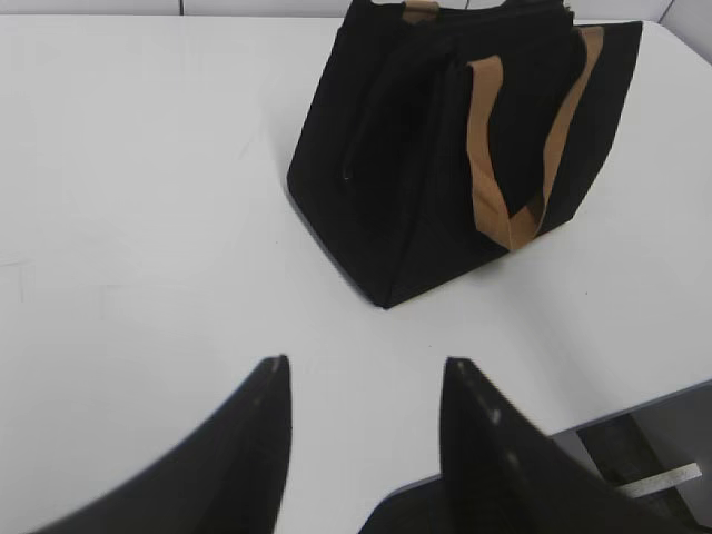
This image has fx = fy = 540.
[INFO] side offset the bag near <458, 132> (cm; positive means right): +6
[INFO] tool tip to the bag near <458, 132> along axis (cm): 25
